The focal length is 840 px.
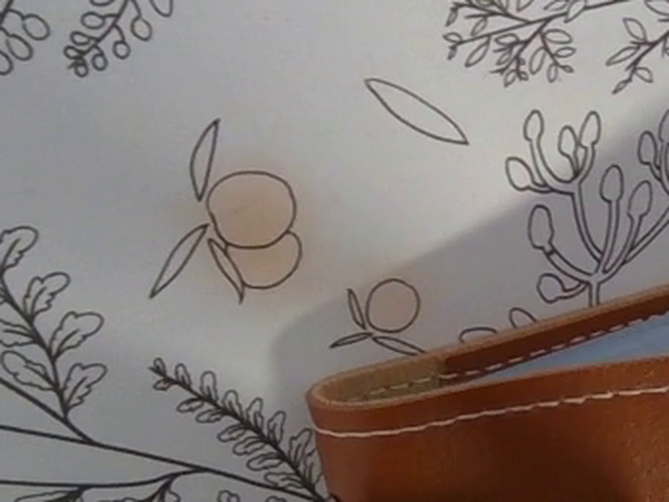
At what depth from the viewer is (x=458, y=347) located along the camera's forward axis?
10.4 cm

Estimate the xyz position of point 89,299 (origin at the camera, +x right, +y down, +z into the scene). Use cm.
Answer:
(-2.5, 0.5, 9.2)

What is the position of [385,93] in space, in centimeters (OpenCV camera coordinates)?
(0.6, -1.8, 9.4)

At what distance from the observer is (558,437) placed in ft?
0.286

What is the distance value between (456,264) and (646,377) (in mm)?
28

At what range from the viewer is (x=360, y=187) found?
0.096 m

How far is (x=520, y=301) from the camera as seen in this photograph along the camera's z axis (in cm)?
10.5

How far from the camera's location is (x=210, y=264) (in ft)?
0.310

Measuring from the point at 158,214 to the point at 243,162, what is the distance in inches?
0.40

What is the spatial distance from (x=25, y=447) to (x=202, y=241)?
29mm

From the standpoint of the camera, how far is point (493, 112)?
98mm

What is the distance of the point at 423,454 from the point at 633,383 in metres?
0.024

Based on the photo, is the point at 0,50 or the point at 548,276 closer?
the point at 0,50

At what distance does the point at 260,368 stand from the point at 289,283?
0.011 m

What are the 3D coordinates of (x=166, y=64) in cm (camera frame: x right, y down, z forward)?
(-1.6, -1.9, 8.9)

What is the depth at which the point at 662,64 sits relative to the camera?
0.102 meters

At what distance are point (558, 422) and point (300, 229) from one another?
0.036 meters

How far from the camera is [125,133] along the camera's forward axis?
89mm

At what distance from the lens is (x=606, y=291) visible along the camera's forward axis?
0.108 m
